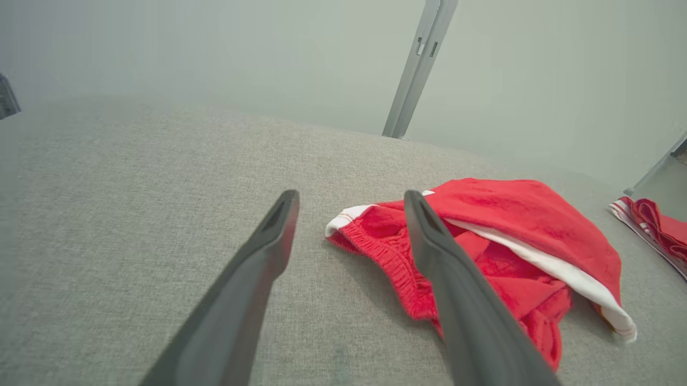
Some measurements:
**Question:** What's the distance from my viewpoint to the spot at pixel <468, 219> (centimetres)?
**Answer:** Somewhere near 20.2 cm.

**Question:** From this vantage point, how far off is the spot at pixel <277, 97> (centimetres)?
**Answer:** About 64.7 cm.

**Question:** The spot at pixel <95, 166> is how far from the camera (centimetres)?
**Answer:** It's roughly 21.9 cm from the lens.

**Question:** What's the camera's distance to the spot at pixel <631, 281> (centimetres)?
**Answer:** The camera is 26.7 cm from the spot at pixel <631, 281>.

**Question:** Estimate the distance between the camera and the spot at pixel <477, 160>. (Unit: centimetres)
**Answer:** It's 42.5 cm away.

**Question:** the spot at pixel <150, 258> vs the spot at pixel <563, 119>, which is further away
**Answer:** The spot at pixel <563, 119> lies farther out.

